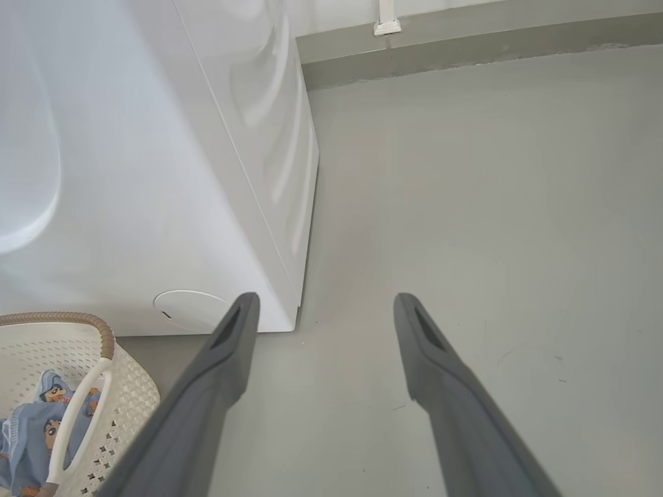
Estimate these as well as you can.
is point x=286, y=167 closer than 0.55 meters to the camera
yes
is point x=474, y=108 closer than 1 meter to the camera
yes
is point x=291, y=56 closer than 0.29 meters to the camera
no
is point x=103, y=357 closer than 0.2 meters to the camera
no
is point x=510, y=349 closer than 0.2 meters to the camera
no
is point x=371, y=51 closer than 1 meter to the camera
yes
